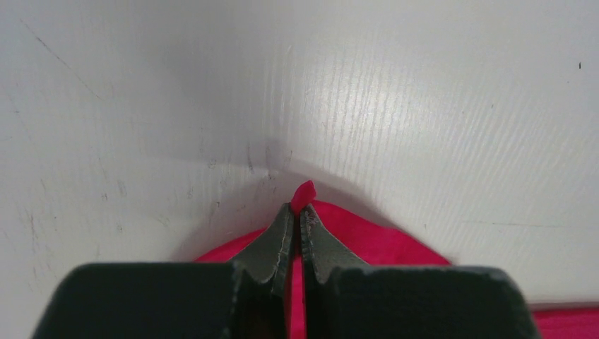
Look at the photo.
**Question:** Point (x=22, y=210) — depth? Reply in plain English.
**Answer:** 0.163 m, roughly.

**Question:** Give me the range from the camera to point (x=211, y=82). Reply in plain English.
**Answer:** 0.146 m from the camera.

**Question:** Between point (x=464, y=67) and point (x=230, y=228), which is further from where the shot was taken? Reply in plain English.
**Answer:** Point (x=230, y=228) is more distant.

**Question:** In this picture, how far from the camera is point (x=453, y=244)? Reply in plain English.
**Answer:** Maybe 0.208 m.

